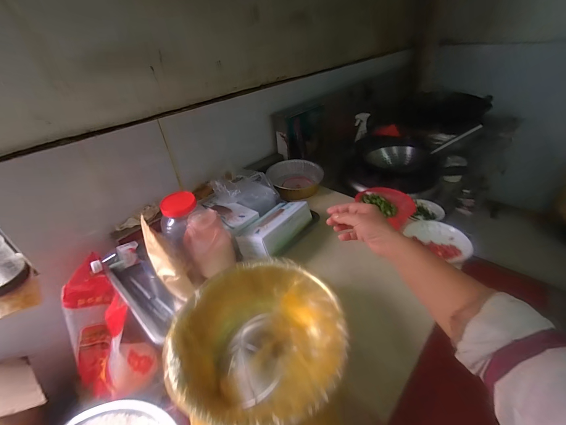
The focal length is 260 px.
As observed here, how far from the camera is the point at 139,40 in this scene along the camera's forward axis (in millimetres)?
701

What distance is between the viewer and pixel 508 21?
1.271 m

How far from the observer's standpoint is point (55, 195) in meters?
0.708

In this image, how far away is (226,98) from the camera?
922mm

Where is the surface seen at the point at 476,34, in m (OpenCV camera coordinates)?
(1.021, -0.942, 1.387)

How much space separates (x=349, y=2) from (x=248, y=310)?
1409 millimetres

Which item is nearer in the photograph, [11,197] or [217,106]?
[11,197]

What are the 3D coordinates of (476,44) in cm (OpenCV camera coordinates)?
(104.5, -90.2, 141.3)

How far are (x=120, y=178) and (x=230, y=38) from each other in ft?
1.901

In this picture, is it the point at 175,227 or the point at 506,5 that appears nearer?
the point at 175,227

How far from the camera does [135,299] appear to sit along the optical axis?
2.314 ft

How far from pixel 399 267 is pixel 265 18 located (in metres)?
0.982

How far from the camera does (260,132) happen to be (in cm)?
104.8

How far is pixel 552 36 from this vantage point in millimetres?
1183

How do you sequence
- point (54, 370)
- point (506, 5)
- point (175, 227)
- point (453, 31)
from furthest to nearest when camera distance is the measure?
point (453, 31)
point (506, 5)
point (54, 370)
point (175, 227)

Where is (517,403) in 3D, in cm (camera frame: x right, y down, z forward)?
(21.7, 17.7, 24.3)

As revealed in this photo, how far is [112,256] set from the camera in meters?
0.727

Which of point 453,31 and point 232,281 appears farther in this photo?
point 453,31

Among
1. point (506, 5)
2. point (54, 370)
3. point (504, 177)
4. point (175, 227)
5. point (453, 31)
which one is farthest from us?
point (504, 177)

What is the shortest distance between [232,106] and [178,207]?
0.432 meters

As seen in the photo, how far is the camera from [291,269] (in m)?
0.617

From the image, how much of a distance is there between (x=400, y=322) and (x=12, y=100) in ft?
3.300

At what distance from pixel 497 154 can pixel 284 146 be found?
114.4 cm
